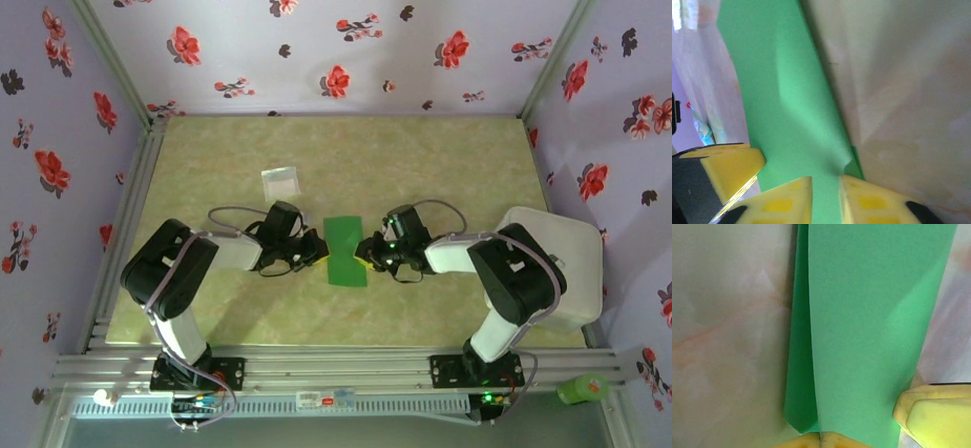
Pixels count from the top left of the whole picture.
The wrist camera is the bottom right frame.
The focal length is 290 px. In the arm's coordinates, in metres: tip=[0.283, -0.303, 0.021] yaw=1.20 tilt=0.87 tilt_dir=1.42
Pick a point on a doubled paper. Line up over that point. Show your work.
Doubled paper: pixel (877, 292)
Going straight down, the gripper lands at: (804, 419)
Offset right in the image ≈ 0.038 m
Offset up in the image ≈ 0.038 m
Image right, in the arm's axes = (cos(yaw), sin(yaw)) = (cos(1.20), sin(1.20)) = (0.362, 0.932)
Image up, in the arm's axes = (-sin(yaw), cos(yaw)) = (-0.932, 0.362)
Move = offset right · image right + offset up · image up = 0.038 · (0.362, 0.932) + 0.038 · (-0.932, 0.362) = (-0.022, 0.049) m
Goal = tip + move = (0.283, -0.303) + (-0.022, 0.049) = (0.261, -0.254) m
Length of the move = √((-0.022)² + 0.049²) = 0.054 m
Lined up before moving (within 0.02 m)? 0.054 ≥ 0.02, so no
